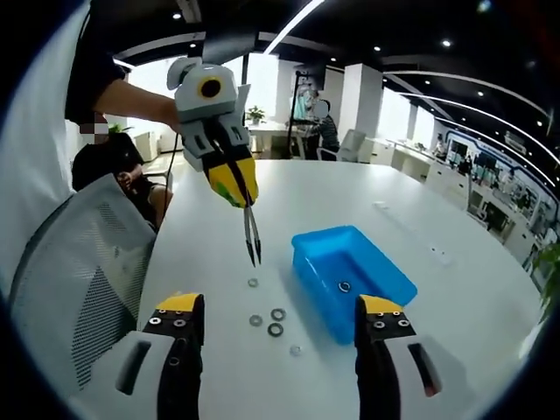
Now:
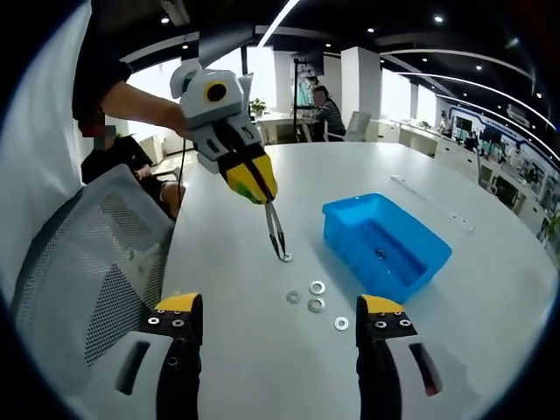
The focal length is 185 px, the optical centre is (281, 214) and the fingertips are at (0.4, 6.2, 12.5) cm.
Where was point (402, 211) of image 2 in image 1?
[372, 246]
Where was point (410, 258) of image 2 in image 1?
[376, 292]
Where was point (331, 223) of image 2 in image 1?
[299, 253]
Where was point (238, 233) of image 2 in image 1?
[214, 249]
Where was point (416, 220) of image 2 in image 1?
[384, 256]
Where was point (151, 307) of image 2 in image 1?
[132, 313]
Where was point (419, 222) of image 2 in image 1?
[388, 259]
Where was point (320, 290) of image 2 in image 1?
[281, 316]
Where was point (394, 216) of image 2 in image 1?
[365, 250]
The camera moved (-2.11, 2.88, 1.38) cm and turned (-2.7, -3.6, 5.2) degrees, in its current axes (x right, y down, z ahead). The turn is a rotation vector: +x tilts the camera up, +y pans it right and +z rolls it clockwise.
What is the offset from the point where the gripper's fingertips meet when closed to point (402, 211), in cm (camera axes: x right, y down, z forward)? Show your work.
Same point in image 1: (372, 246)
Lens distortion: too large to triangulate
Depth ≈ 24.1 cm
Right of the camera ≈ 18.5 cm
Down from the camera ≈ -0.4 cm
Offset = (right, down, depth) - fingertips = (18.5, -0.4, 24.1) - (0.4, 6.2, 12.5) = (18.1, -6.6, 11.6) cm
Between the fingers? no
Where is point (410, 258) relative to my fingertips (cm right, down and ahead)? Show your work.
Same point in image 1: (376, 292)
Lens distortion: too large to triangulate
Depth ≈ 22.2 cm
Right of the camera ≈ 19.3 cm
Down from the camera ≈ 6.6 cm
Offset = (right, down, depth) - fingertips = (19.3, 6.6, 22.2) - (0.4, 6.2, 12.5) = (18.9, 0.4, 9.7) cm
Between the fingers? no
